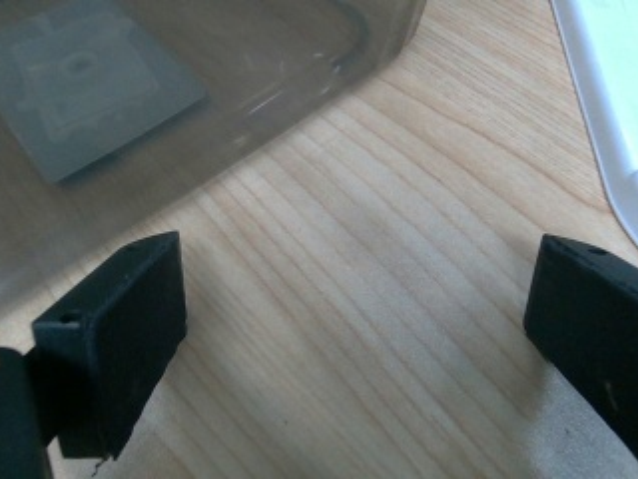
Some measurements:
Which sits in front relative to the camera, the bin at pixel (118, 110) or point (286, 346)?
Point (286, 346)
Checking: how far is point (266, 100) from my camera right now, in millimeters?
Around 133 millimeters
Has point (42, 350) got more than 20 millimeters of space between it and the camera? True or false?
True
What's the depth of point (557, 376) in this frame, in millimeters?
Around 96 millimeters
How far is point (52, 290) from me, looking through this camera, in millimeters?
Around 103 millimeters
